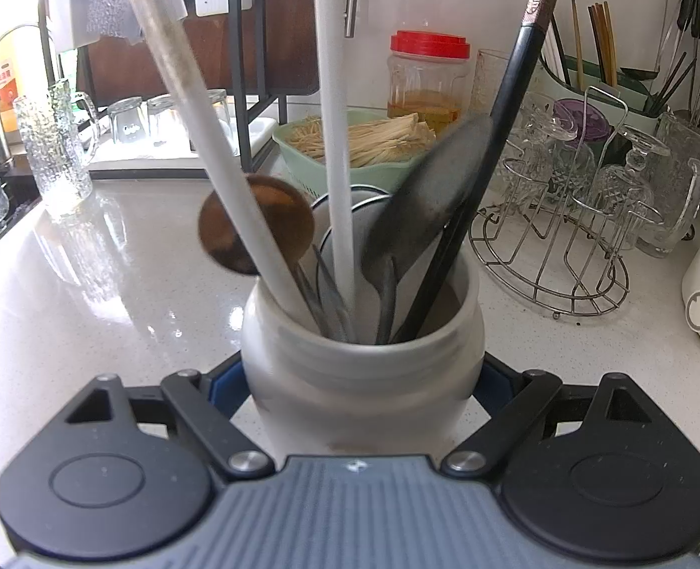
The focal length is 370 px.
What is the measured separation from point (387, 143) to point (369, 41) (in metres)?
0.221

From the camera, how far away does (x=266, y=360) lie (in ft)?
0.296

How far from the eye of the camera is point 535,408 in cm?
7.2

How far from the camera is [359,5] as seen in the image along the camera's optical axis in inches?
14.83

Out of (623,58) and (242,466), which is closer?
(242,466)

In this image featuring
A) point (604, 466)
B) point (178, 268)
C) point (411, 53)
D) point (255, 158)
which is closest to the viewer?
point (604, 466)

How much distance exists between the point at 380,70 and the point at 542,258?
32.8 cm

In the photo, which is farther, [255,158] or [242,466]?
[255,158]

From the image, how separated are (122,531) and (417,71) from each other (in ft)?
1.428

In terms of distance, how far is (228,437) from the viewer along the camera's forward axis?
0.064 m

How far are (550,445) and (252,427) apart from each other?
0.590 feet

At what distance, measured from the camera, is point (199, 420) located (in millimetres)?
69

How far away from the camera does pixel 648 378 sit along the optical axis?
217 millimetres

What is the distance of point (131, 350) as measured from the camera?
0.761ft

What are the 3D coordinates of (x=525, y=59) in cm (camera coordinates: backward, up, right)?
(-6.8, 5.3, 4.1)

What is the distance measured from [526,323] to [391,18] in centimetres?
40.1

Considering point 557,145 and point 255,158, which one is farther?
point 255,158

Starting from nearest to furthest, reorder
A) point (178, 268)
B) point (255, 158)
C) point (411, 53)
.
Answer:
point (178, 268) → point (411, 53) → point (255, 158)

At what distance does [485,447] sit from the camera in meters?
0.062

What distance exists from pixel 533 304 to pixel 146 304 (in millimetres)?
315

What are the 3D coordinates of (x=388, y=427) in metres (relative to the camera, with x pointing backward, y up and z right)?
(-0.088, -0.036, 0.009)

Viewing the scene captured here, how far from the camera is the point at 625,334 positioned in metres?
0.252

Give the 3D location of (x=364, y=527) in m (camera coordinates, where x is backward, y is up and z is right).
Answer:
(-0.045, -0.035, 0.002)
